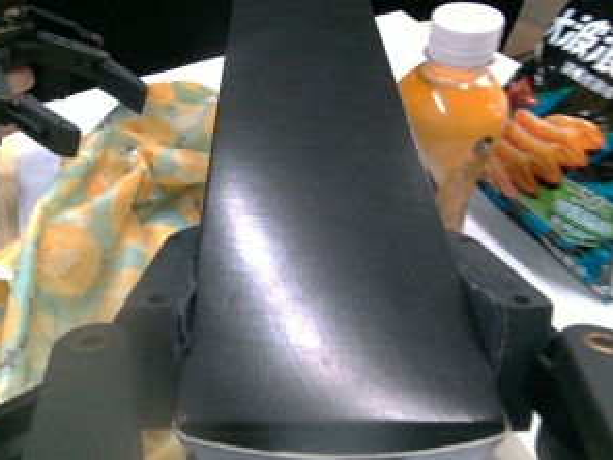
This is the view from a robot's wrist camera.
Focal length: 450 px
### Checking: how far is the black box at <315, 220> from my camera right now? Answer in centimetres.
9.3 cm

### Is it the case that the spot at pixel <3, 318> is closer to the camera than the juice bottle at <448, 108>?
no

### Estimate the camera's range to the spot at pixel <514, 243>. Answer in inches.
13.1 in

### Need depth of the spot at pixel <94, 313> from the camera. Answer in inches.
10.8 in

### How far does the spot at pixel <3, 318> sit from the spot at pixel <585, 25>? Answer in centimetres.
40.2 cm

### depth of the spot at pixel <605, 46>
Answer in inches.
10.3 in

